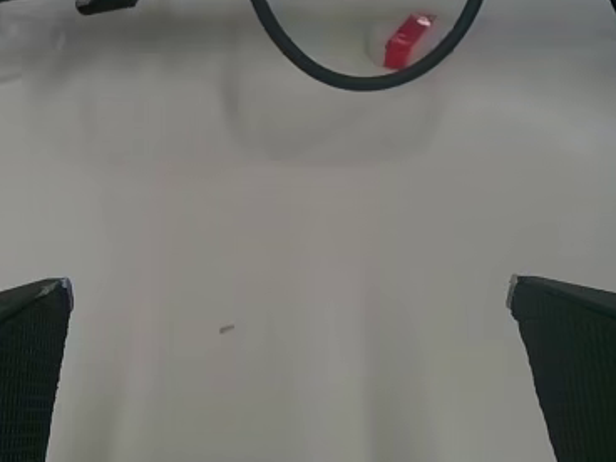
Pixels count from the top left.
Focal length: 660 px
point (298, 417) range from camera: 194 mm
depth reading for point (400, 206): 259 mm
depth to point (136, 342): 210 mm
